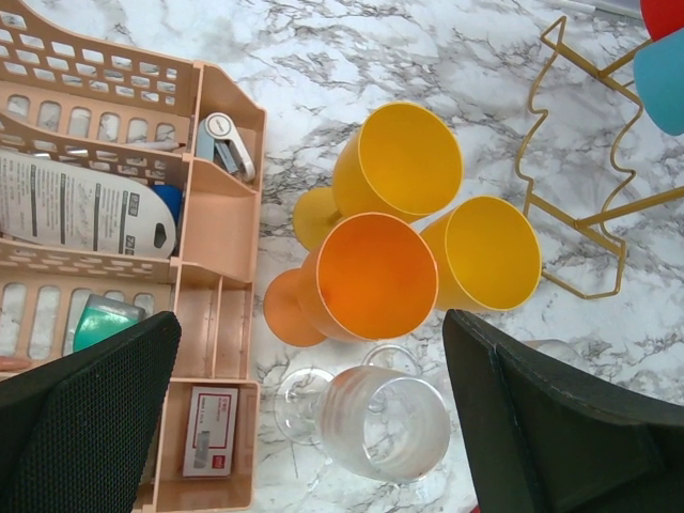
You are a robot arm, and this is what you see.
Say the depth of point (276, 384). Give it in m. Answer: Looks like 0.415 m.
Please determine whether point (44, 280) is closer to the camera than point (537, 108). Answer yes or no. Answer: Yes.
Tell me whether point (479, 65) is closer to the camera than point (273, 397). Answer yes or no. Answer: No.
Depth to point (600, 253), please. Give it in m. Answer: Estimated at 0.605 m.
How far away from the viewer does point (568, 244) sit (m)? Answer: 0.589 m from the camera.
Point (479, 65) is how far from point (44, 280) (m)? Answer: Best guess: 0.550 m.
